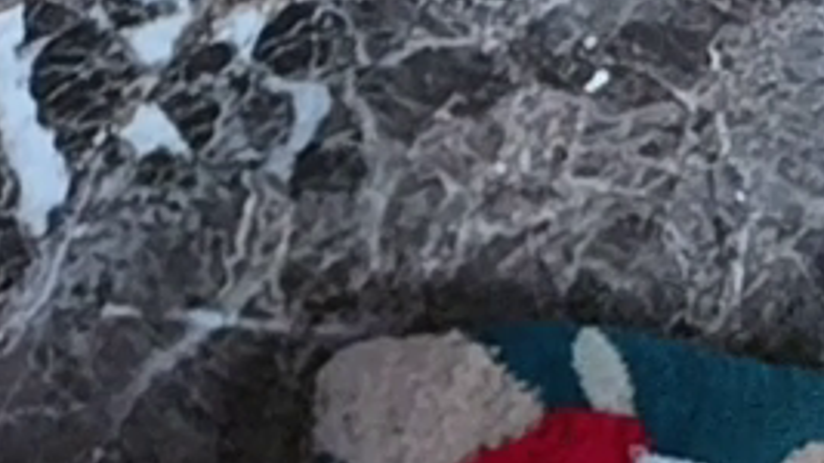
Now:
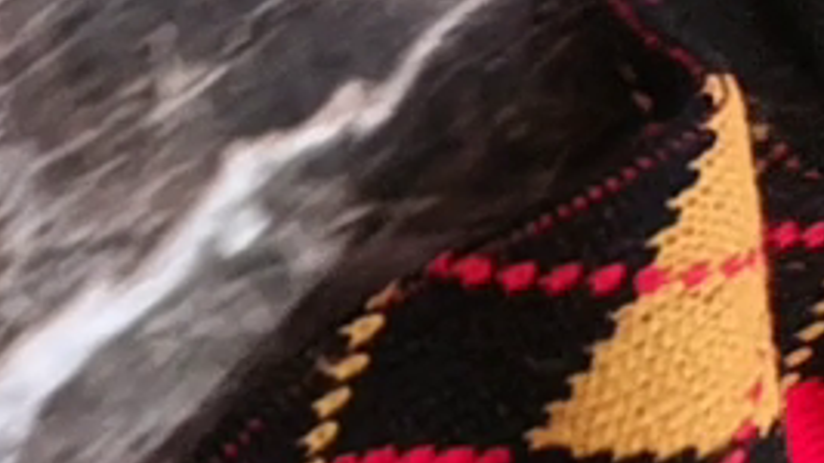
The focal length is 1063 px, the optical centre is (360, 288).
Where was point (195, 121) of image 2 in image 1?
out of view
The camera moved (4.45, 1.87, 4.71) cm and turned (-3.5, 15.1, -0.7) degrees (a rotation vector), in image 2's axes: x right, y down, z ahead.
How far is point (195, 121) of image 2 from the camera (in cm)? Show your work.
In image 1: out of view, so can't triangulate
Depth ≈ 9.4 cm
